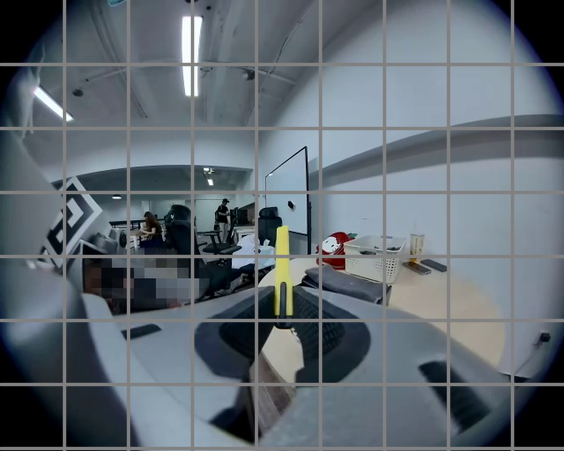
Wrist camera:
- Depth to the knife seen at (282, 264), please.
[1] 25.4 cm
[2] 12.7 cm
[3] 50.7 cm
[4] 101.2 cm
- 2
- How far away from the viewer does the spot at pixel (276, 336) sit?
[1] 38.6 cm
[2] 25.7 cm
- 2
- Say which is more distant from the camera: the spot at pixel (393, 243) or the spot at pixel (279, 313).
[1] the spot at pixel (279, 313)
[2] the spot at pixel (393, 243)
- 2
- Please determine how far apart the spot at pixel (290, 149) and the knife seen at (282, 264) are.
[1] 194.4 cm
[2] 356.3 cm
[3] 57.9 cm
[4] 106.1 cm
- 1
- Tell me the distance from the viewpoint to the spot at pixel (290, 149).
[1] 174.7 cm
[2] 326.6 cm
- 1
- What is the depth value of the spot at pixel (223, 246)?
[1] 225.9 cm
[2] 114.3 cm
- 1
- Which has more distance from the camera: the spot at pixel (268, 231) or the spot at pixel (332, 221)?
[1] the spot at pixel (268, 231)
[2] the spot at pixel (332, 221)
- 1
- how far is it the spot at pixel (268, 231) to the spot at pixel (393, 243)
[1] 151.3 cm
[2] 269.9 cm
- 1
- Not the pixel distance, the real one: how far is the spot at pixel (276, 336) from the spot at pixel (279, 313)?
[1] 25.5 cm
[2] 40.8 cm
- 1
